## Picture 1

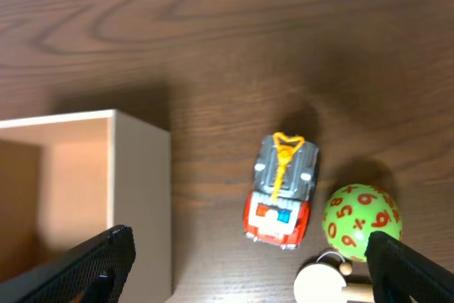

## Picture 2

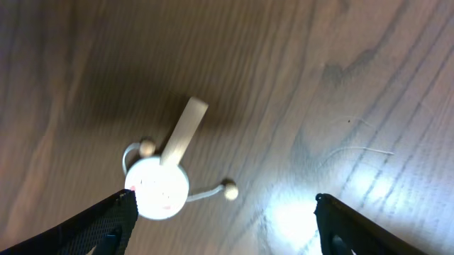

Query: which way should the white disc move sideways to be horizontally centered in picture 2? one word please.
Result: right
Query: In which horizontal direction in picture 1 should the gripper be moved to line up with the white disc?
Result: right
